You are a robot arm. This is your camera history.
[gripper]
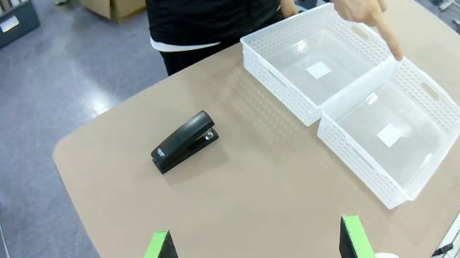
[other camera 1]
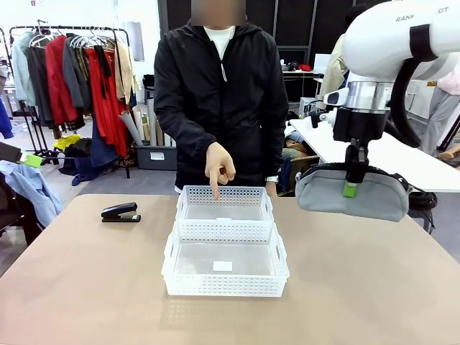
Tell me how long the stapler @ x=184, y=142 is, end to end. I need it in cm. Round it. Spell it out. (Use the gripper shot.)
twelve centimetres
